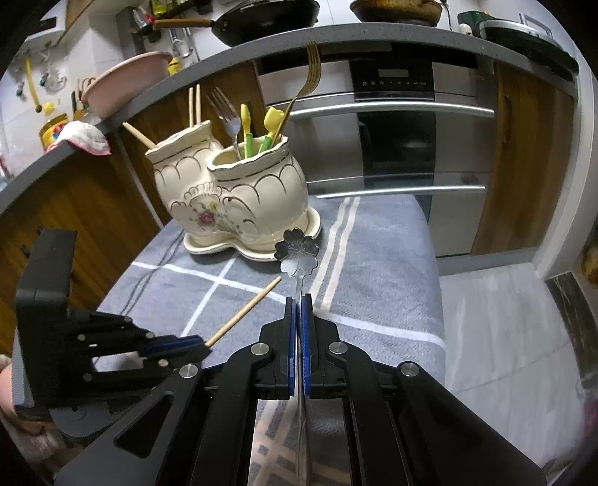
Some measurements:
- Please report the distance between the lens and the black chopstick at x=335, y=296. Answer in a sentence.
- I'd need a view that shows the black chopstick, and this one doesn't.
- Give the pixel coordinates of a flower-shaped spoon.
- x=297, y=252
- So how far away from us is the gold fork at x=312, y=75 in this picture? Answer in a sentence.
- That's 17.0 cm.
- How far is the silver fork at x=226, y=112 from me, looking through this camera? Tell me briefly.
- Maybe 21.2 cm.
